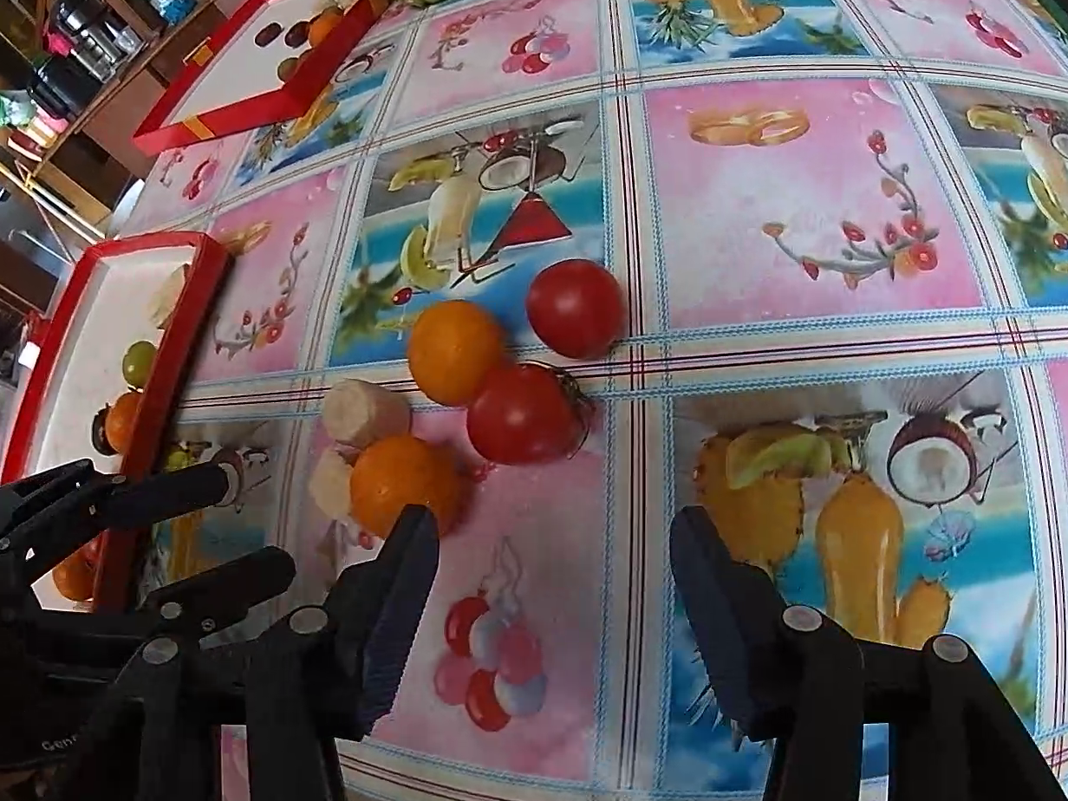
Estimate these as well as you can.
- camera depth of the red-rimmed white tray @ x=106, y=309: 30.8 cm
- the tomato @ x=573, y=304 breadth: 3.2 cm
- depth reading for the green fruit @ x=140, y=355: 24.2 cm
